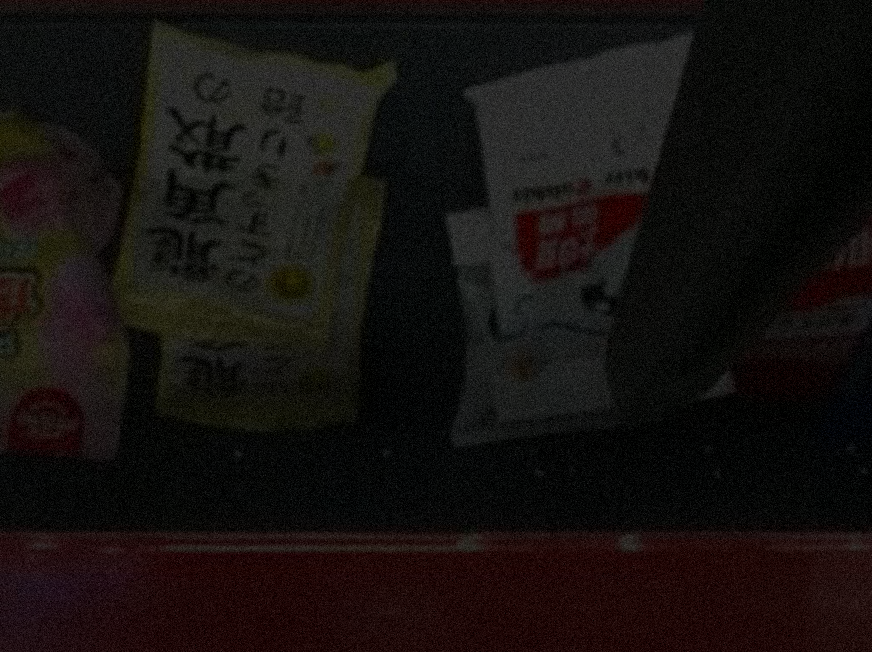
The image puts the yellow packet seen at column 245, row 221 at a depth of 0.64 meters.
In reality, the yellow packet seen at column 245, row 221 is 0.12 meters wide.
